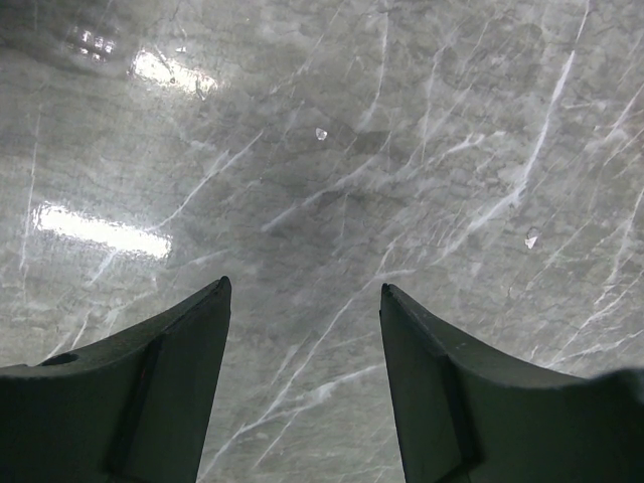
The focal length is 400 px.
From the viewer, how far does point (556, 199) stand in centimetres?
28.3

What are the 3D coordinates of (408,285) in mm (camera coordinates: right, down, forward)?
(61, 29, 275)

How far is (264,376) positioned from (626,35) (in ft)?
1.08

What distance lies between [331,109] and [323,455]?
255mm

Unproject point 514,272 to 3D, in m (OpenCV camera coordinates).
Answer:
(0.146, 0.021, 0.294)

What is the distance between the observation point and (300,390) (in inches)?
11.09

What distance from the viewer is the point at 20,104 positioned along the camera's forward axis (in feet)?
0.62

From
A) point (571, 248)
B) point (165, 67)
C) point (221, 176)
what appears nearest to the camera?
point (165, 67)

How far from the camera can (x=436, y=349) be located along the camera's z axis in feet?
0.28

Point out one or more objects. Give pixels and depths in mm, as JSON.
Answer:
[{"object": "marble table", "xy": [322, 151], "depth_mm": 232}]

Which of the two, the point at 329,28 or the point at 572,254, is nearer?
the point at 329,28

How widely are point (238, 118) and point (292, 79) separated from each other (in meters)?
0.04

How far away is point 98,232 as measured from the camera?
217 mm

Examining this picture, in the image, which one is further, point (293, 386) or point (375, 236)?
point (293, 386)

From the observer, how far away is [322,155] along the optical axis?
233mm

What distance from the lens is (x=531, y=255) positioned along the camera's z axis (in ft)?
0.96

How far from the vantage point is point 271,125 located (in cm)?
22.1

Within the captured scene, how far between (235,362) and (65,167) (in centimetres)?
15.3
